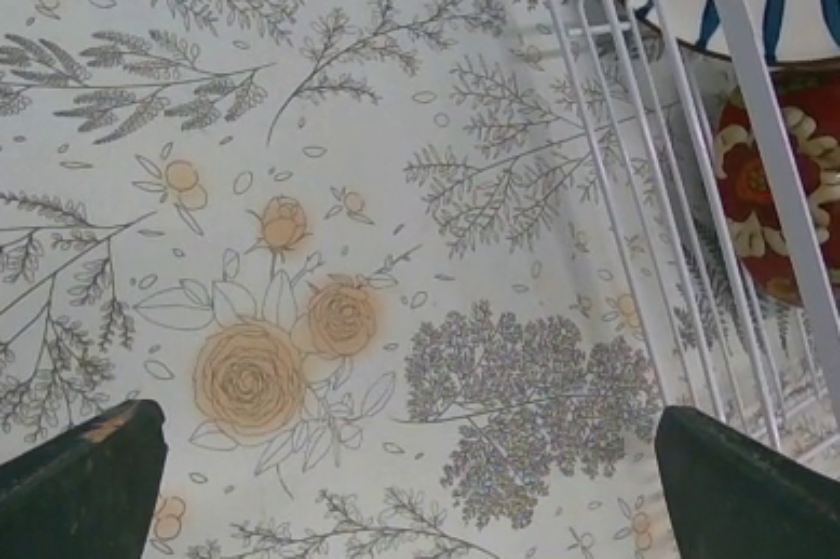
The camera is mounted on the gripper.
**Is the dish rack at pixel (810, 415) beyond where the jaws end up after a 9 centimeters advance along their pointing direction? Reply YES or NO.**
YES

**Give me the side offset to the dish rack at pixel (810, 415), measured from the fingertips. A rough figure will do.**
21 centimeters right.

